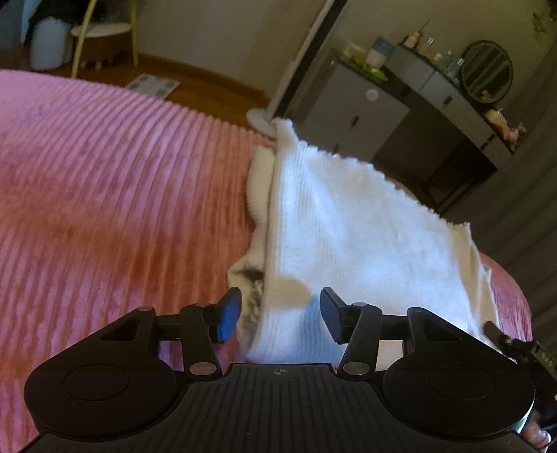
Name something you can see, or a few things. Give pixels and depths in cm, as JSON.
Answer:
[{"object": "white knit garment", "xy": [348, 229], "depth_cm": 24.3}, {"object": "pink ribbed bed cover", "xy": [104, 181], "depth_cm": 18.3}]

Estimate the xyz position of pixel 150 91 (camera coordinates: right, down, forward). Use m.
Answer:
(-0.696, -0.750, 1.146)

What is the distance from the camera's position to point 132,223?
0.176m

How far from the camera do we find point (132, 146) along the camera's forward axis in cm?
21.6

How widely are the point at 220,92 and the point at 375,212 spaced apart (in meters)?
1.460

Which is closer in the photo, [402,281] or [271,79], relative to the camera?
[402,281]

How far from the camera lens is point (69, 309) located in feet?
0.401

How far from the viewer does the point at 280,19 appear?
112.4 cm

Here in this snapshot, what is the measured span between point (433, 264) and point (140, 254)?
326mm

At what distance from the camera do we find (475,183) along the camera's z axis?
131.2cm

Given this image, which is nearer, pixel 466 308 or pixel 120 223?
pixel 120 223

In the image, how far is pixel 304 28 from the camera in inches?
45.34

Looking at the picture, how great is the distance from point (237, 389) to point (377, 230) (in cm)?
24.9

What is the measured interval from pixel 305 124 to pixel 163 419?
125.5 cm

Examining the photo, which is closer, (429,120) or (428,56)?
(428,56)

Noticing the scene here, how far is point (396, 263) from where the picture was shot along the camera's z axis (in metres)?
0.253

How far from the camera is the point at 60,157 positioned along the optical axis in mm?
173

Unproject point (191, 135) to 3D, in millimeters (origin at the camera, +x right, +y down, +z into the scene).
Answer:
(-96, -103, 261)
